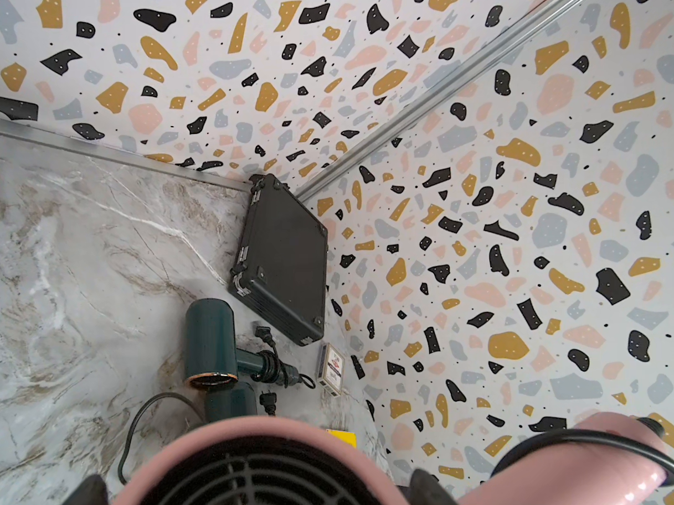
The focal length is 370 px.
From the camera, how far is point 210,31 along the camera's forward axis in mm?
476

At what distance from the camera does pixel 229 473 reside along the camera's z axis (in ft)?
0.222

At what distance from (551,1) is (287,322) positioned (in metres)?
0.689

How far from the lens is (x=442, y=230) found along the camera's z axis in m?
0.858

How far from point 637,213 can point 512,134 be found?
0.756 ft

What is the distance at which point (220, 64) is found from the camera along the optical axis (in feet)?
1.725

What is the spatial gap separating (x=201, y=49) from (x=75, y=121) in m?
0.204

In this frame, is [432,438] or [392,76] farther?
[432,438]

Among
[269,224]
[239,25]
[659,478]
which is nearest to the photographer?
[659,478]

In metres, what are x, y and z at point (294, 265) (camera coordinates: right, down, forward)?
(-0.088, 0.026, 0.721)

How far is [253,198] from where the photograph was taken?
794 millimetres

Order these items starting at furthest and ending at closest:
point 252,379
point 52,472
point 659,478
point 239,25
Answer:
1. point 252,379
2. point 239,25
3. point 52,472
4. point 659,478

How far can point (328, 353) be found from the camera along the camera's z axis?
0.779 metres

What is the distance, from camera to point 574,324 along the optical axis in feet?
2.497

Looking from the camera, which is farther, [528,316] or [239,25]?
[528,316]

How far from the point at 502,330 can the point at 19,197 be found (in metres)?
0.838

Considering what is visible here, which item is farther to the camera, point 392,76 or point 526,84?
point 526,84

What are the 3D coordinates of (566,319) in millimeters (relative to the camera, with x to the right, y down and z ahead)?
(397, 117, 766)

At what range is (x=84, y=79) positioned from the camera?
43.5cm

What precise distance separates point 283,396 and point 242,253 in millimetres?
251

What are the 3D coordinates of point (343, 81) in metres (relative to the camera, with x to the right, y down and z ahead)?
(0.002, -0.278, 0.690)

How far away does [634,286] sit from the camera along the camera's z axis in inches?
28.78

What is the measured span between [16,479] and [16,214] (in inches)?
10.83
